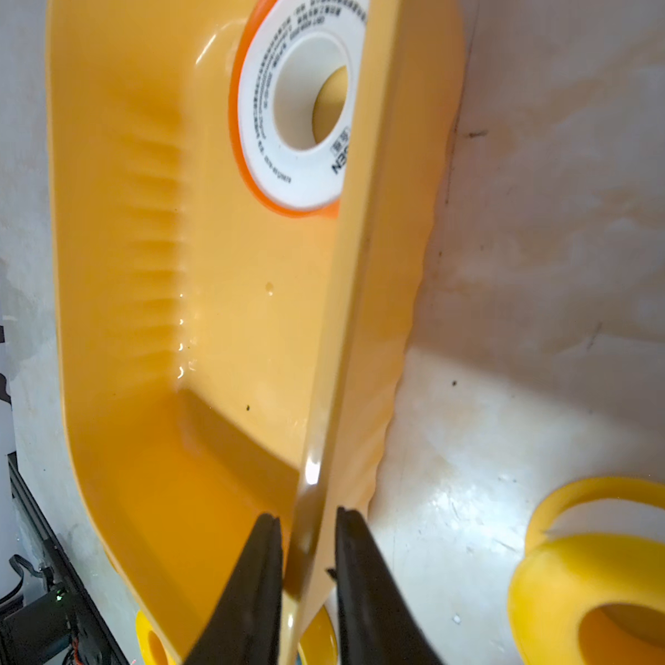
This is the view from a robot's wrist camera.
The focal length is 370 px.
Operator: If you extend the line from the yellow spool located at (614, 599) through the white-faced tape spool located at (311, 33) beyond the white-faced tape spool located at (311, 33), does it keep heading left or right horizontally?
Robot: Left.
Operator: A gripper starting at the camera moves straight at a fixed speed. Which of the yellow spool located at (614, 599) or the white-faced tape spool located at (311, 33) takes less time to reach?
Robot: The yellow spool.
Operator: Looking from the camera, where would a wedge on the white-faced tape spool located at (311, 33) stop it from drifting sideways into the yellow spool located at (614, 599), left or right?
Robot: Right.
